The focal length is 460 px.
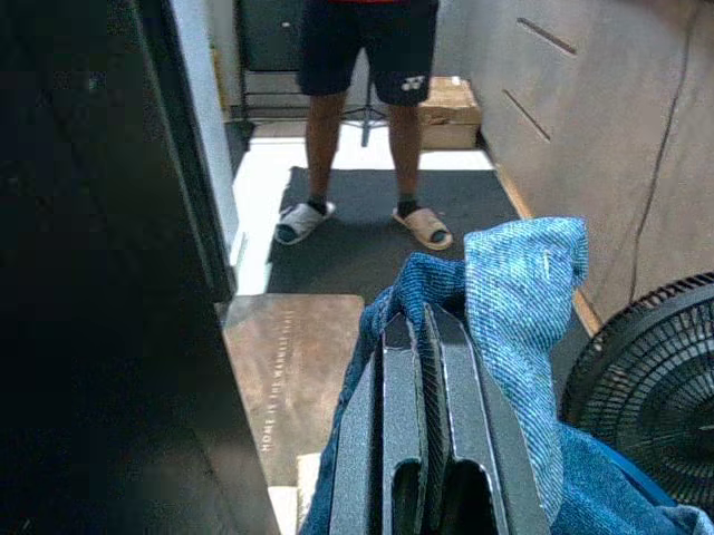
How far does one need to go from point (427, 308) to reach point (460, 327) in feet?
0.036

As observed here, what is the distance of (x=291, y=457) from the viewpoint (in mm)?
908

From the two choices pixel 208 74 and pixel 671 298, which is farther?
pixel 208 74

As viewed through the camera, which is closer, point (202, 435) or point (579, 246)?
point (579, 246)

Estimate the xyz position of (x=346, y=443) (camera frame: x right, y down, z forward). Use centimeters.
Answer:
(-0.2, 2.8, 7.3)

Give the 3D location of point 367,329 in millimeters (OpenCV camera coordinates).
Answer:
(3, 19, 137)

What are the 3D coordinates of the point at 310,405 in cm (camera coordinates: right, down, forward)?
(-10.6, 30.2, 99.3)

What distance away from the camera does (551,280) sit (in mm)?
108

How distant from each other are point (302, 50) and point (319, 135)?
0.231m

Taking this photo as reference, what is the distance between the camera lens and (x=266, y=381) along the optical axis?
1.034 metres

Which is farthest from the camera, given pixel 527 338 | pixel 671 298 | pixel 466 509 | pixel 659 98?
pixel 659 98

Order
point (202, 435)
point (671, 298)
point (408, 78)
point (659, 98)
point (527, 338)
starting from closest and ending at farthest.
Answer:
point (527, 338), point (202, 435), point (671, 298), point (659, 98), point (408, 78)

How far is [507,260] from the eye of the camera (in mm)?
110

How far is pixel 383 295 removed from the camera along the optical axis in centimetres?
13.9

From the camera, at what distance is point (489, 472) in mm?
67

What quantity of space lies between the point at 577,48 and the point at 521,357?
4.393 feet

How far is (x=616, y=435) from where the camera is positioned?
1.664 feet

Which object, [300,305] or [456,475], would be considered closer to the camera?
[456,475]

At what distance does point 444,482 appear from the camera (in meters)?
0.070

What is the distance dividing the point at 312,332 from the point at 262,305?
0.168 metres

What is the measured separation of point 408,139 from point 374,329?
4.207 ft

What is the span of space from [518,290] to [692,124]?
0.954m

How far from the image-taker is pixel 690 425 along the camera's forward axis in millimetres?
479
